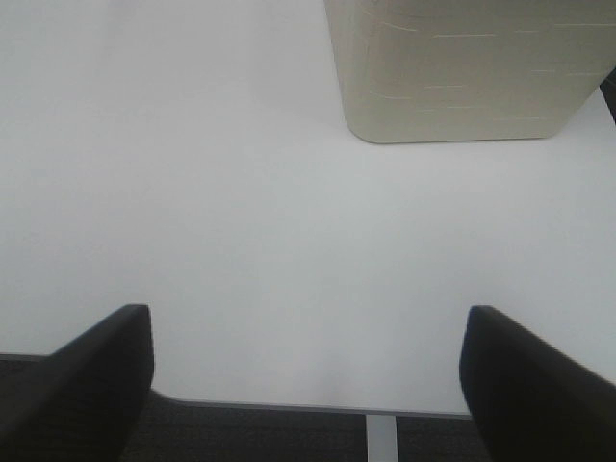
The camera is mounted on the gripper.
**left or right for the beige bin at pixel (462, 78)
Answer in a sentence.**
Relative to my fingers, the beige bin at pixel (462, 78) is on my right.

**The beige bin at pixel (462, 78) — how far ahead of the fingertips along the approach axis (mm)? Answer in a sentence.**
Measured along the approach axis, the fingertips are short of the beige bin at pixel (462, 78) by 284 mm.

